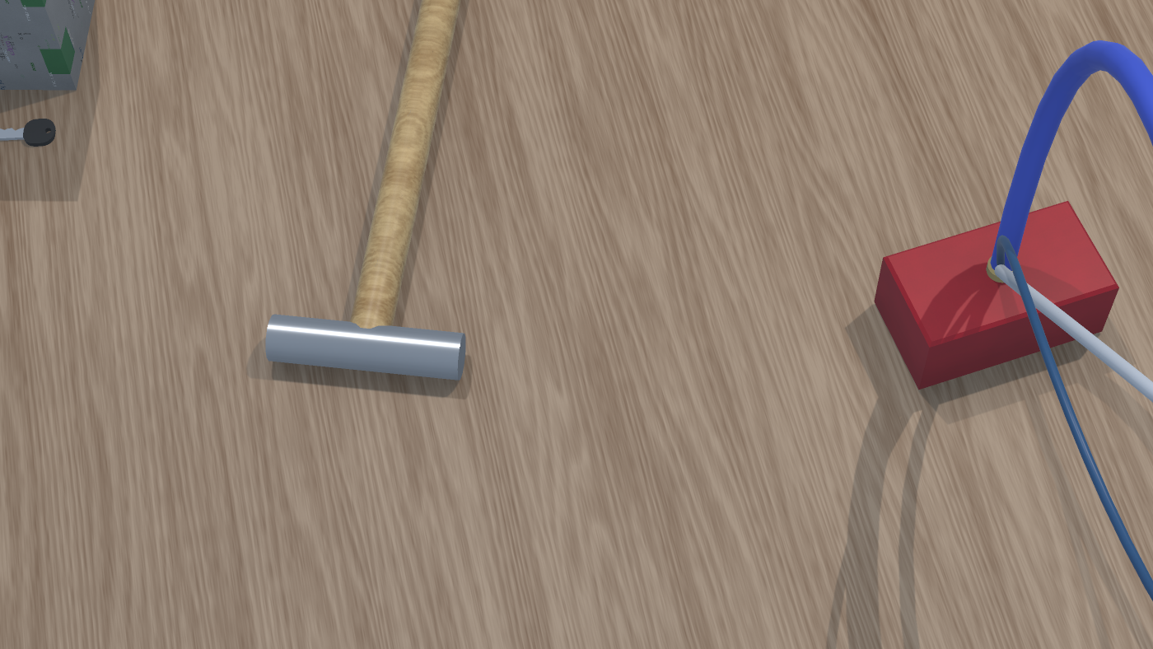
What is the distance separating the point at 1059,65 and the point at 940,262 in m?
0.21

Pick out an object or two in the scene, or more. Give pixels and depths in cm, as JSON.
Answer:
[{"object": "key", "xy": [32, 133], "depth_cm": 121.2}]

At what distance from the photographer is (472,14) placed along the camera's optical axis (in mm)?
1258

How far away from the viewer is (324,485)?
3.551 ft

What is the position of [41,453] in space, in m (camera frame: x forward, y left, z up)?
(1.097, 0.299, -0.072)

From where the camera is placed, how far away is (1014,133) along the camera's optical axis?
1199 millimetres

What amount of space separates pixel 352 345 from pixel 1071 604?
41.6 cm

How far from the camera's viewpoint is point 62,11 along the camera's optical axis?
1199 millimetres

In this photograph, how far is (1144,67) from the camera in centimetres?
87.0

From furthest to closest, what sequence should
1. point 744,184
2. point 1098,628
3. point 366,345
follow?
point 744,184 → point 366,345 → point 1098,628

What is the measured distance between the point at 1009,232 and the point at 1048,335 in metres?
0.08

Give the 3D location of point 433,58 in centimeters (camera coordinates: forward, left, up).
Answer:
(120.9, 8.8, 16.4)

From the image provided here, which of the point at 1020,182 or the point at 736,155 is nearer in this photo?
the point at 1020,182

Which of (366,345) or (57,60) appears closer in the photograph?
(366,345)

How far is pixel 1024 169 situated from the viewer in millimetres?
1028

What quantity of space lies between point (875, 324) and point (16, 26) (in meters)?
0.54

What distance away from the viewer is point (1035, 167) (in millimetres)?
1026

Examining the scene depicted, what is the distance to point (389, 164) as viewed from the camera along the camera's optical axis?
1.17m
